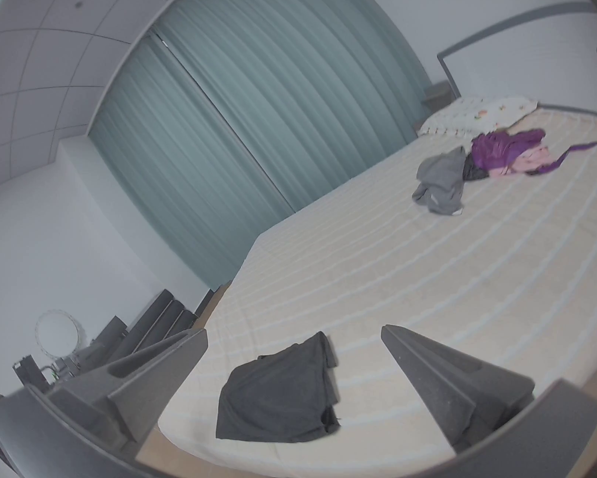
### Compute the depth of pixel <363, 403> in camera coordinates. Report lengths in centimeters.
26.4

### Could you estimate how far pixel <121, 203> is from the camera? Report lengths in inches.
70.4

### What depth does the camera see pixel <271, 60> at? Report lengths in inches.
46.9

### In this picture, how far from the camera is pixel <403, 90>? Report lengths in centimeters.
123.5

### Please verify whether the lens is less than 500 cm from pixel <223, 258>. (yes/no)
Yes.

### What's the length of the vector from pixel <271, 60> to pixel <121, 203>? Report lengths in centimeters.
230.5

